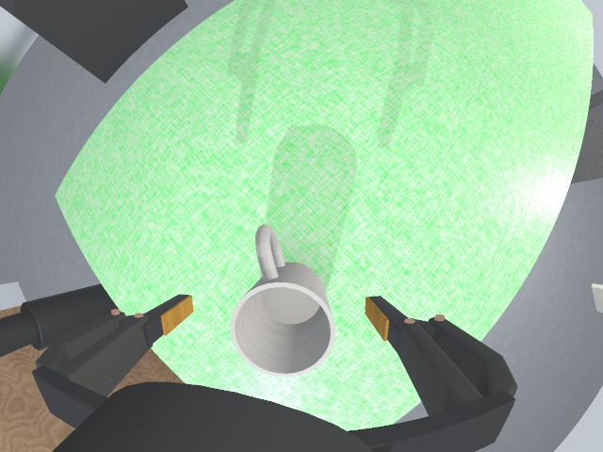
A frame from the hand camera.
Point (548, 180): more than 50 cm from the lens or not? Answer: No
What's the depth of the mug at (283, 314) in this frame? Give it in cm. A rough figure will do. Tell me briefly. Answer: About 23 cm from the camera.
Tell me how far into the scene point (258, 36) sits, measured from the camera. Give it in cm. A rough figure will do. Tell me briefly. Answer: Roughly 25 cm.
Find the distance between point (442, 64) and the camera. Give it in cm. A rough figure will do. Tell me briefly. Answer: It's 24 cm away.
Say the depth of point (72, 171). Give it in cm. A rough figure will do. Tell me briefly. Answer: Point (72, 171) sits about 25 cm away.
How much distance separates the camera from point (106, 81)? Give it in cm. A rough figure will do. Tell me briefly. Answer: The depth is 120 cm.
